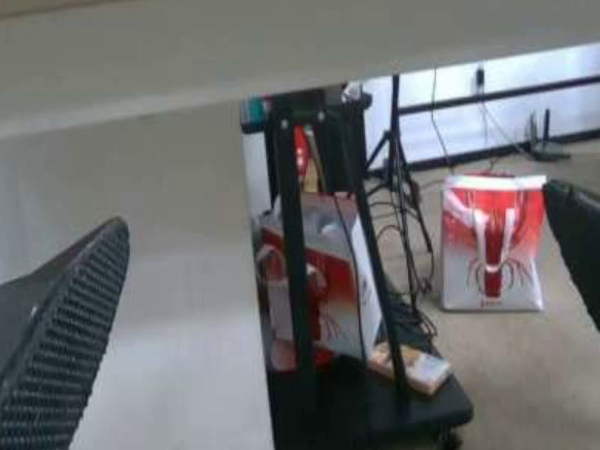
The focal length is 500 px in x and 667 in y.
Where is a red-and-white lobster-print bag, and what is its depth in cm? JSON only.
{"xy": [492, 212], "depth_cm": 145.4}
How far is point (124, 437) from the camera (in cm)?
90.6
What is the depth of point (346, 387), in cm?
114.8
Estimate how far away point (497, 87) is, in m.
3.065
